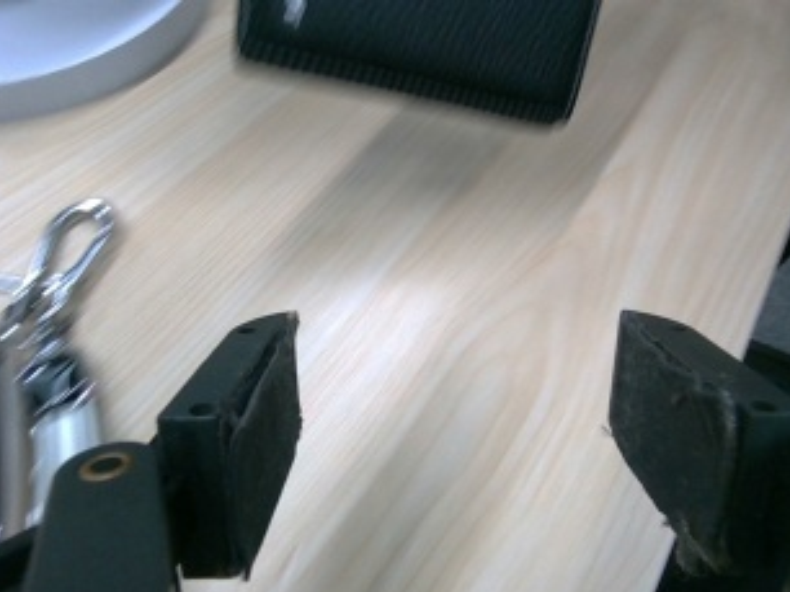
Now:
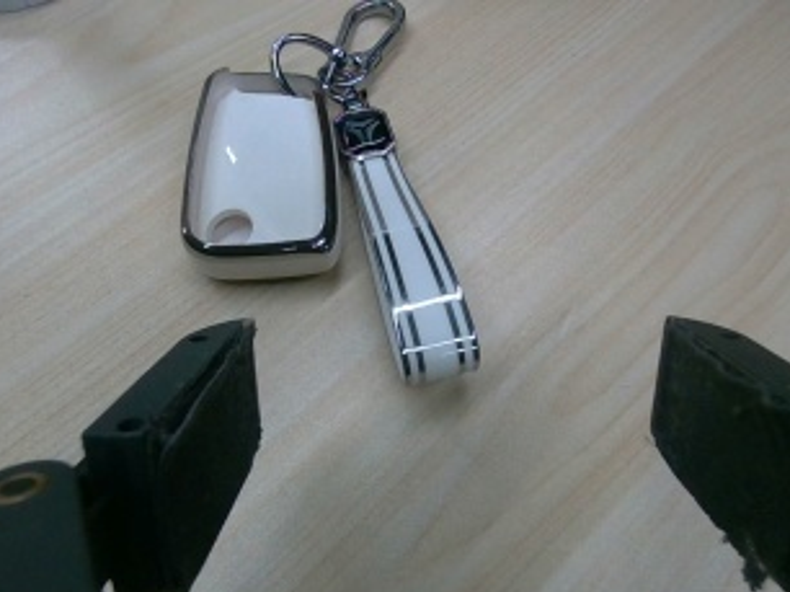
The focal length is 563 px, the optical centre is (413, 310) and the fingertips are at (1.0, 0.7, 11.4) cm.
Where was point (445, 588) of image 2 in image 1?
out of view
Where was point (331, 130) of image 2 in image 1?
[10, 390]
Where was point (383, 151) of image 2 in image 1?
[75, 403]
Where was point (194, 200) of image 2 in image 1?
out of view
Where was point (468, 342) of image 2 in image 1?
out of view
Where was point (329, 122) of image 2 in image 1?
[4, 382]
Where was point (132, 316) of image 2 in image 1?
out of view
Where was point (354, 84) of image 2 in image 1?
[51, 316]
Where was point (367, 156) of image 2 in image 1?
[56, 415]
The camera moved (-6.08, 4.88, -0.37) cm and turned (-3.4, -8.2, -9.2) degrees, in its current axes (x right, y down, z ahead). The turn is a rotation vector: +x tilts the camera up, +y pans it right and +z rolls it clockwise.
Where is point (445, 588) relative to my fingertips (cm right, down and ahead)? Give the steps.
In image 1: out of view, so can't triangulate
Depth by eye ~ 12.0 cm
Right of the camera = (x - centre x) * depth / focal length = (445 - 413) * 12.0 / 563 = 0.7 cm
Down from the camera = (y - centre y) * depth / focal length = (588 - 310) * 12.0 / 563 = 5.9 cm
From the fingertips = (right, down, depth) - fingertips = (0.7, 5.9, 12.0) - (1.0, 0.7, 11.4) = (-0.3, 5.2, 0.6) cm
Between the fingers? no
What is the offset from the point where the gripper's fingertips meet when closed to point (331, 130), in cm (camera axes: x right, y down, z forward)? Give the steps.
In image 1: (10, 390)
Lens distortion: small
Corrected for the turn = (10, 390) rotated by (3.4, 8.2, 9.2) degrees = (118, 297)
Disparity in x = 118 - 331 = -213 px
Pixels from centre = 118 - 413 = -295 px
Depth = (focal length * move right - pixels from centre * move ahead) / disparity = (563 * (-6.08) - (-295) * (-0.37)) / (-213) = (-3423.04 - 109.15) / (-213) = -3532.19 / (-213) = 16.6 cm
Right of the camera = (x - centre x) * depth / focal length = (331 - 413) * 16.6 / 563 = -2.4 cm
Down from the camera = (y - centre y) * depth / focal length = (130 - 310) * 16.6 / 563 = -5.3 cm
From the fingertips = (right, down, depth) - fingertips = (-2.4, -5.3, 16.6) - (1.0, 0.7, 11.4) = (-3.4, -6.0, 5.2) cm
Between the fingers? no
